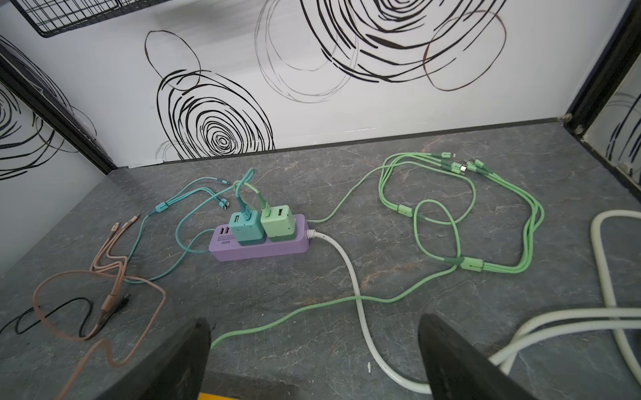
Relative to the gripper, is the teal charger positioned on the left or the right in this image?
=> left
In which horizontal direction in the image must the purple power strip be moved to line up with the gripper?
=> right
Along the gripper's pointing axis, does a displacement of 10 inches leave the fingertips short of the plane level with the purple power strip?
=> no
